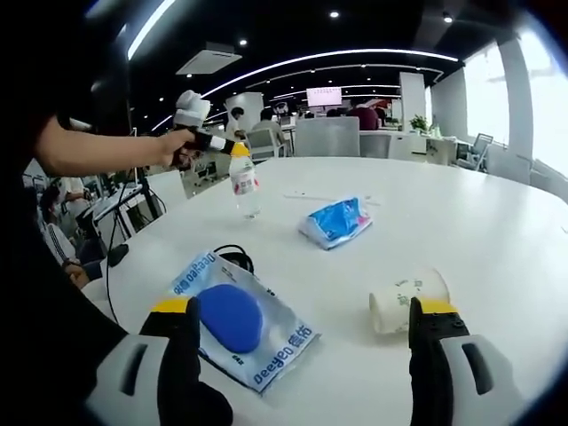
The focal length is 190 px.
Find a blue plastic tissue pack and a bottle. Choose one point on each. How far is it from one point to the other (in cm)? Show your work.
Blue plastic tissue pack: pixel (335, 224), depth ≈ 38.4 cm
Bottle: pixel (241, 169), depth ≈ 39.3 cm
Offset in the image plane ≈ 23.6 cm
Depth offset = 39.3 - 38.4 = 0.9 cm
Total distance = √(offset in the image plane² + depth offset²) = √(23.6² + 0.9²) = 23.6 cm
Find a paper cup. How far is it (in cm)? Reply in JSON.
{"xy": [389, 302], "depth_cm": 16.9}
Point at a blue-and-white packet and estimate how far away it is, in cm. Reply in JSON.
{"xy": [285, 335], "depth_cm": 19.6}
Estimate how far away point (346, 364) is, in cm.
15.9
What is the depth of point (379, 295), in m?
0.181
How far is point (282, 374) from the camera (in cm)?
14.9
